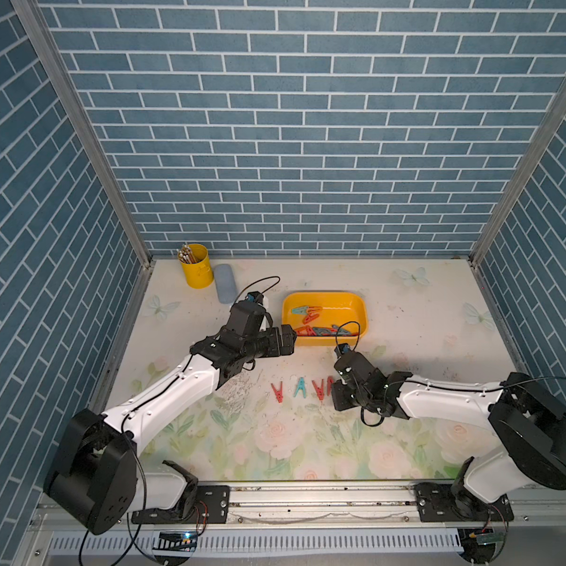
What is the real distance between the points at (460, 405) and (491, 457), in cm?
14.6
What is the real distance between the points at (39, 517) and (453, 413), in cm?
86.5
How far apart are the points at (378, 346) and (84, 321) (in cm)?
80.4
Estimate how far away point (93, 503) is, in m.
0.41
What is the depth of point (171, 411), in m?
0.50
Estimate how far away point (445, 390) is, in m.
0.56
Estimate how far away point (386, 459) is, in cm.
81.9
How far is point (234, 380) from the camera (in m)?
0.94
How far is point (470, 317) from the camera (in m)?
1.08
